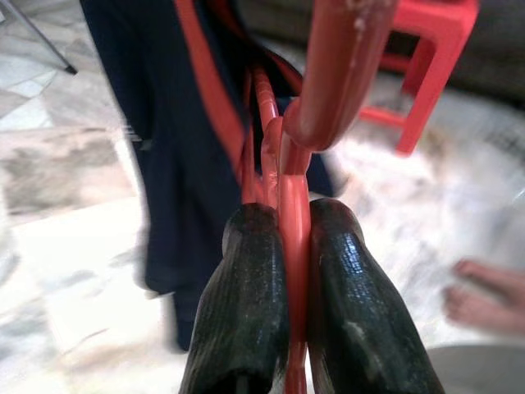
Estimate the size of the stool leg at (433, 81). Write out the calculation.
Physical size: about 38.8 cm
Edges: (400, 153), (452, 42)
Size in pixels = sqrt((452 - 400)^2 + (153 - 42)^2) = 123 px
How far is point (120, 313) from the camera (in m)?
0.786
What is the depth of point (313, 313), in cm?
6.8
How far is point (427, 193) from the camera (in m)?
1.060
